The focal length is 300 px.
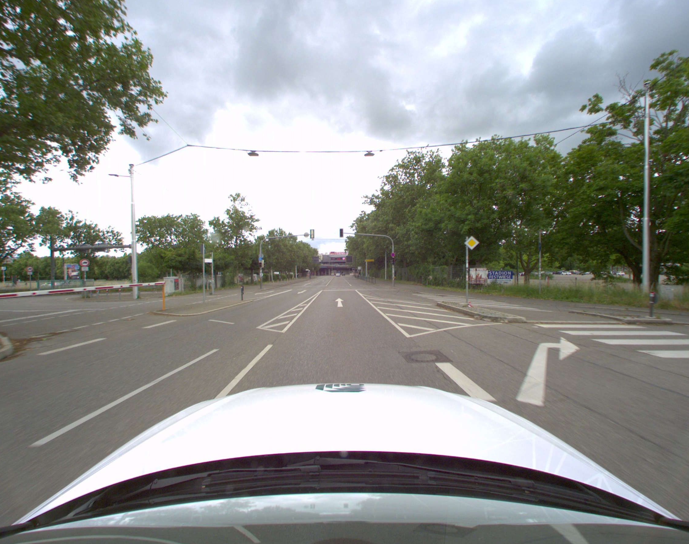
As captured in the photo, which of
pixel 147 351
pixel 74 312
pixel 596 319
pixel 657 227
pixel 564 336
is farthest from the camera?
pixel 657 227

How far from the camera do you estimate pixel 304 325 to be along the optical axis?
881cm

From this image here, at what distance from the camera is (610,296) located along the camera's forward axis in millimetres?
17065

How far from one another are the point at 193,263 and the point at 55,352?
20.3m

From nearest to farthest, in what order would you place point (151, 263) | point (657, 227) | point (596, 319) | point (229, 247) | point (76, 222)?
point (596, 319)
point (657, 227)
point (229, 247)
point (76, 222)
point (151, 263)

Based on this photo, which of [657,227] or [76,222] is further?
[76,222]

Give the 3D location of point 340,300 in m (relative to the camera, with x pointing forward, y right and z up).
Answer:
(16.97, -0.22, -1.63)

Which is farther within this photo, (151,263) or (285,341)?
(151,263)

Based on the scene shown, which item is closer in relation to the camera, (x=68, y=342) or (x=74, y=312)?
(x=68, y=342)

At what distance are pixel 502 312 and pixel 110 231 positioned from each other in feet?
163

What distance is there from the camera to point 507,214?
68.9 feet

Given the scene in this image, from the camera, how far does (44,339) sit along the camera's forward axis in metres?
7.54

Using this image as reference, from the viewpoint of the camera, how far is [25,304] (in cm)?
1868

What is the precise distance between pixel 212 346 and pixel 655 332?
11704mm

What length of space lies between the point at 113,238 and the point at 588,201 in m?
54.7

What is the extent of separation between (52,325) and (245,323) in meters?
7.22

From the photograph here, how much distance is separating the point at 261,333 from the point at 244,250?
29624 mm

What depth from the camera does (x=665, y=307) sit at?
50.1ft

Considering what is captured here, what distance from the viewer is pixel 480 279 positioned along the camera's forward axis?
23.8m

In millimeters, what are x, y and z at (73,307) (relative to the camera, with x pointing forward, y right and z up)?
(16277, -15324, -1969)

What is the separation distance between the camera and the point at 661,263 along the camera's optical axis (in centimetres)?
2223

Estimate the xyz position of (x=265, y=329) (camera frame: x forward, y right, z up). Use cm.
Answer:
(837, -227, -161)

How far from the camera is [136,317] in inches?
448
